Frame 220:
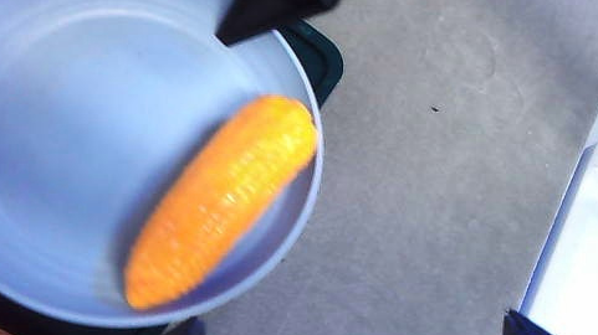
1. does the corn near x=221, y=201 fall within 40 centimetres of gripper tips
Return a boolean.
true
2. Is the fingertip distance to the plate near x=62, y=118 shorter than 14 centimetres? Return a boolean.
false
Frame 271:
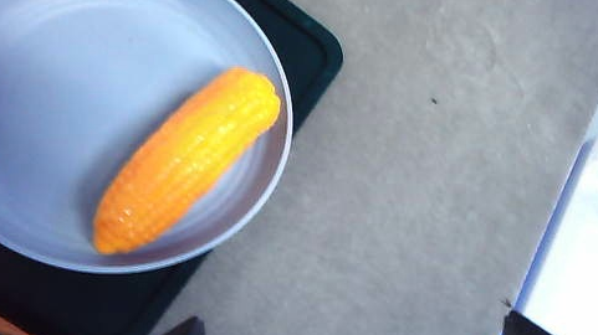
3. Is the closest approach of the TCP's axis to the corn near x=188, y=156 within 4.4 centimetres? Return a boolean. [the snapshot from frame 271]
false
